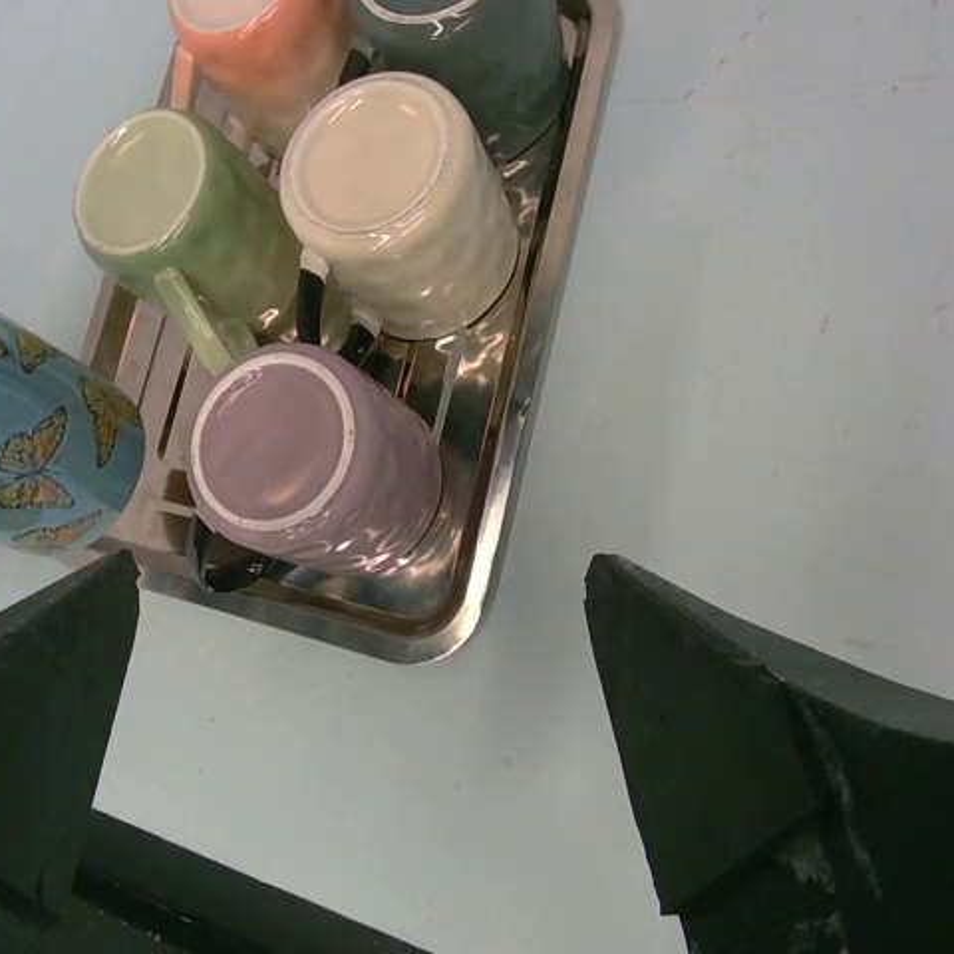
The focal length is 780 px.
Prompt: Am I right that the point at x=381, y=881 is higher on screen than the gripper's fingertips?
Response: no

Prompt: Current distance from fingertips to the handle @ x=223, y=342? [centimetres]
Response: roughly 23.4 cm

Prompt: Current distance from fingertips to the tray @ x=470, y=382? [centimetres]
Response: roughly 22.5 cm

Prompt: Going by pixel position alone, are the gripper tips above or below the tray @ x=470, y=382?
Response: below

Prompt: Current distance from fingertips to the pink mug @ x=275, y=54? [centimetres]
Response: roughly 29.2 cm

